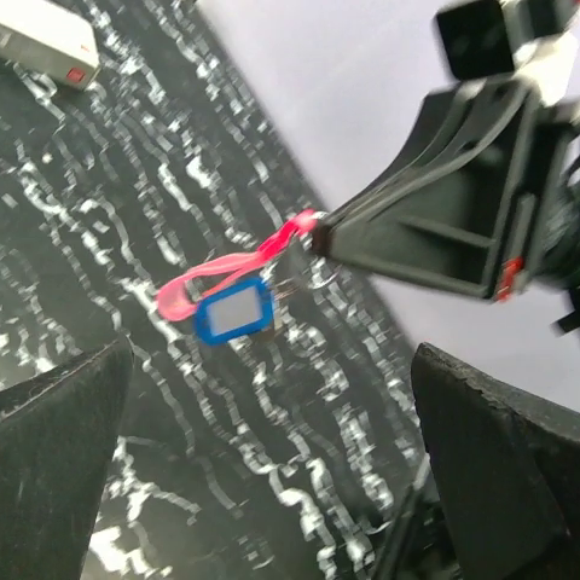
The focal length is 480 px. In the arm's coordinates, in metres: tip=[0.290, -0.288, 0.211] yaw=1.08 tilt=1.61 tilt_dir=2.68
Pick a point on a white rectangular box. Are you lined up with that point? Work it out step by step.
White rectangular box: at (38, 35)
Where the gripper would land if lowered straight down: (10, 501)
Offset right in the picture ≈ -0.124 m (as if seen from straight overhead; perspective puts the point's pixel right of the landing spot)
Offset up in the picture ≈ 0.326 m
Picture right, in the arm's axes = (cos(yaw), sin(yaw)) = (cos(1.08), sin(1.08)) = (0.471, 0.882)
Picture up, in the arm's axes = (-sin(yaw), cos(yaw)) = (-0.882, 0.471)
Move = offset right * picture right + offset up * picture up = -0.124 * (0.471, 0.882) + 0.326 * (-0.882, 0.471) = (-0.346, 0.044) m
New position = tip + move = (0.290, -0.288) + (-0.346, 0.044) = (-0.056, -0.244) m
Length of the move = sqrt((-0.346)^2 + 0.044^2) = 0.349 m
Lined up (within 0.02 m)? 0.349 >= 0.02, so no
